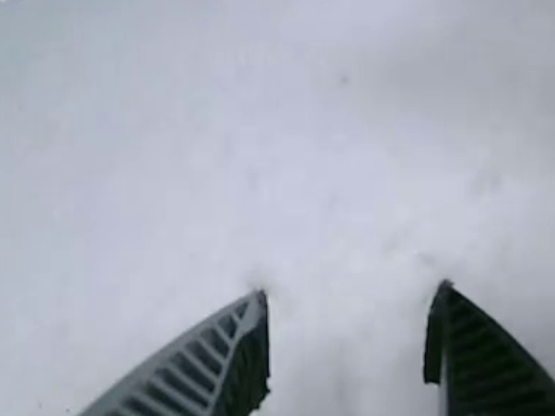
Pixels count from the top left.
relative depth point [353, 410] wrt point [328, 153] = -64 millimetres
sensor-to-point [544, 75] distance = 236 millimetres
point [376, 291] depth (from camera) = 215 millimetres
